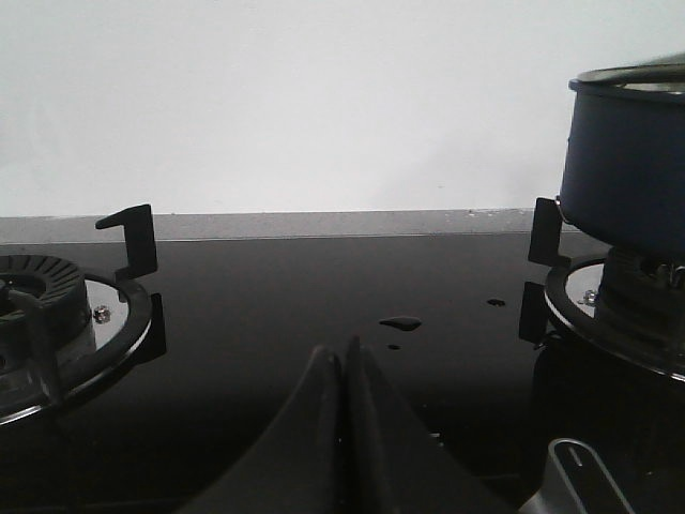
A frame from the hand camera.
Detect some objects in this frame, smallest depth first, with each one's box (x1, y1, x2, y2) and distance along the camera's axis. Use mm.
1. black gas burner: [0, 206, 156, 424], 287 mm
2. black gas burner: [522, 199, 685, 380], 324 mm

